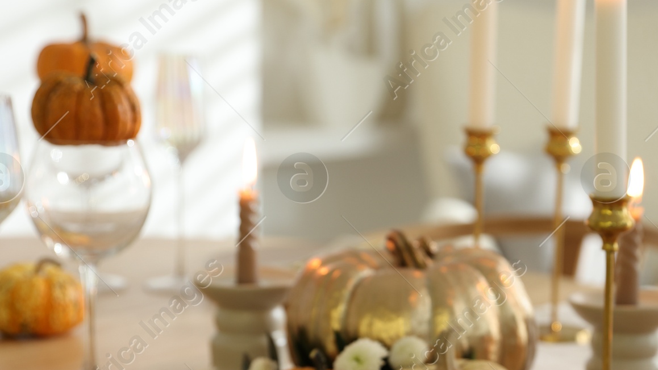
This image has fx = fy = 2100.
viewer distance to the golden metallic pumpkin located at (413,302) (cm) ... 159.7
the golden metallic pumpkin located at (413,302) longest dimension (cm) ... 18.5
